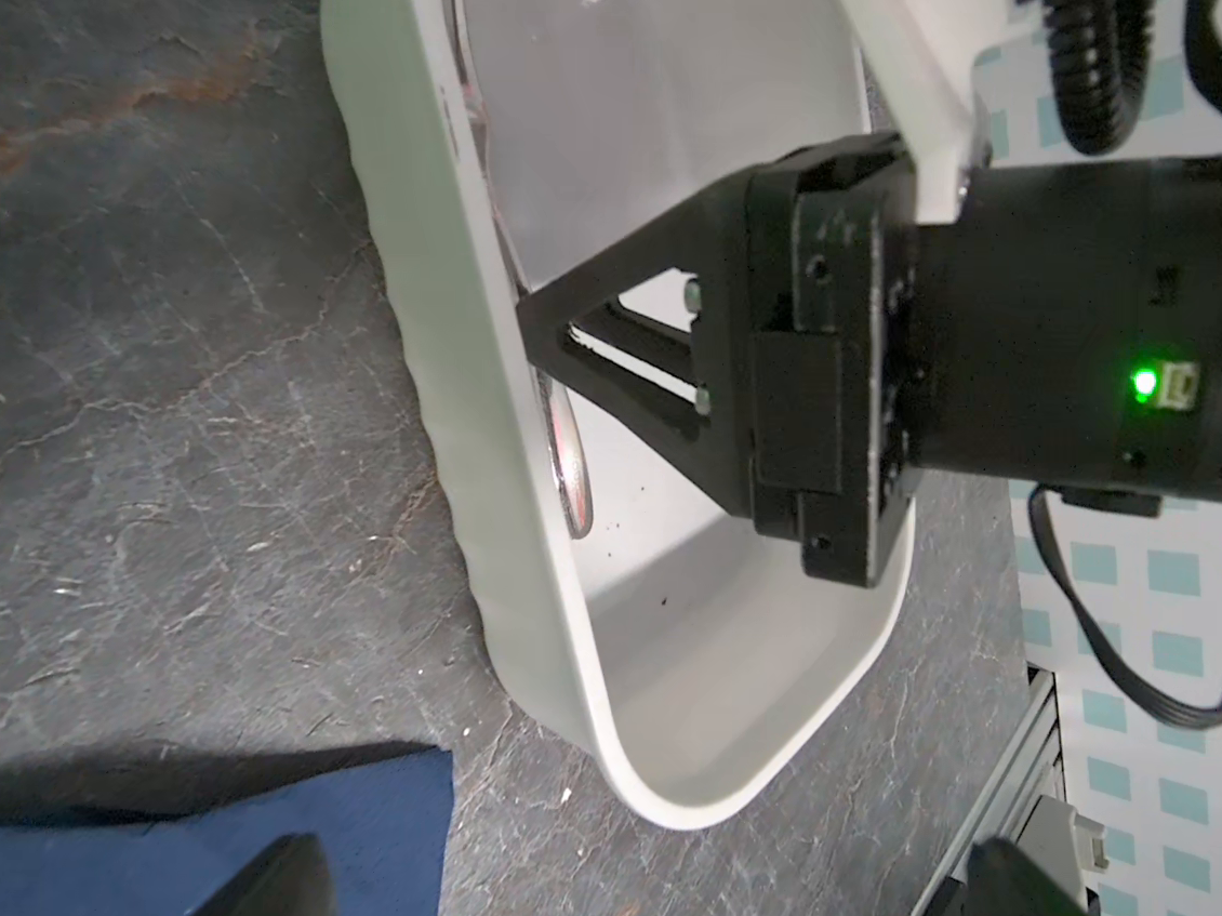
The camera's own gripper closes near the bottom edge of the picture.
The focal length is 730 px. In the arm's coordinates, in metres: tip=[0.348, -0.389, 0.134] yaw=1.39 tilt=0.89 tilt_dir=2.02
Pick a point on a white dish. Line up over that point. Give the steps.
White dish: at (667, 63)
Where the gripper would land: (288, 695)
Offset right in the picture ≈ 0.125 m
Offset up in the picture ≈ 0.189 m
Picture right, in the arm's axes = (cos(yaw), sin(yaw)) = (cos(1.39), sin(1.39)) = (0.180, 0.984)
Picture up, in the arm's axes = (-sin(yaw), cos(yaw)) = (-0.984, 0.180)
Move = offset right × picture right + offset up × picture up = 0.125 × (0.180, 0.984) + 0.189 × (-0.984, 0.180) = (-0.163, 0.157) m
New position = tip + move = (0.348, -0.389) + (-0.163, 0.157) = (0.185, -0.232) m
Distance to move = √((-0.163)² + 0.157²) = 0.226 m
Already lined up (within 0.02 m)? 0.226 ≥ 0.02, so no
